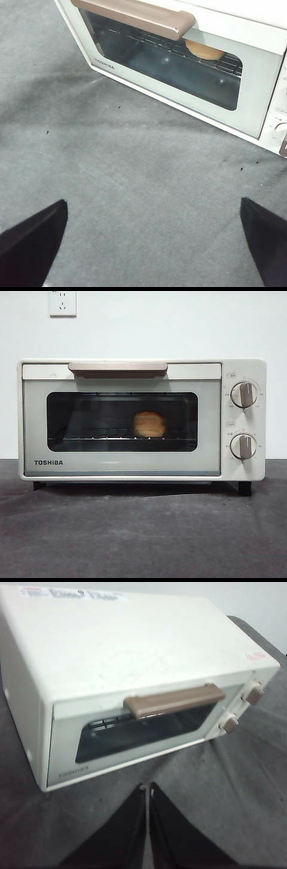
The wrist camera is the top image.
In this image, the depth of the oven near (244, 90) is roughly 27.5 centimeters.
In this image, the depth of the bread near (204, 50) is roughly 31.1 centimeters.
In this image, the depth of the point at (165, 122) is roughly 41.7 centimeters.
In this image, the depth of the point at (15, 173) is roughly 42.6 centimeters.
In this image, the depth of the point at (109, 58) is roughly 43.3 centimeters.
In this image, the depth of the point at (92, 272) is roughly 33.1 centimeters.
